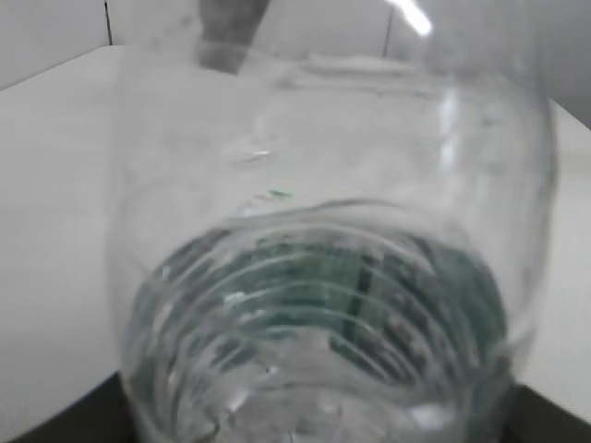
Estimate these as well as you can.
the point at (549,174) distance from lens: 36.5cm
the point at (500,189) / the point at (536,22) distance: 34.6cm
range offset the point at (132,34) behind the point at (162,170): 30.4cm
